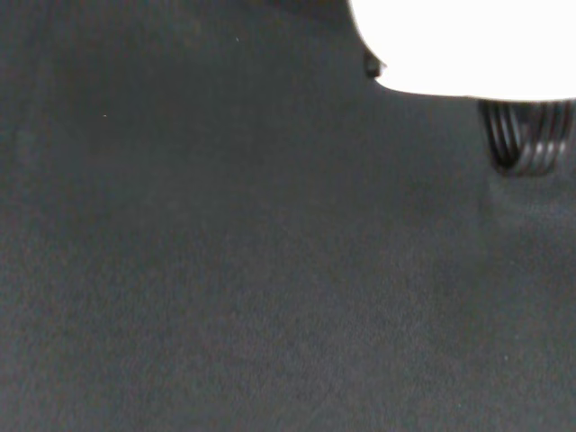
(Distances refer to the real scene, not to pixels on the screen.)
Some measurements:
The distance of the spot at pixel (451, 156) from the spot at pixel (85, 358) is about 21.3cm.
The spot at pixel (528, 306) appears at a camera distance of 28.0cm.
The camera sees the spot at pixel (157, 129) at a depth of 27.8cm.
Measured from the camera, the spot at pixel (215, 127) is 27.8cm away.
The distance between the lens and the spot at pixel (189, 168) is 27.9cm.
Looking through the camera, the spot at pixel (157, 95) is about 27.7cm away.
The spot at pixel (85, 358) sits 28.5cm from the camera.
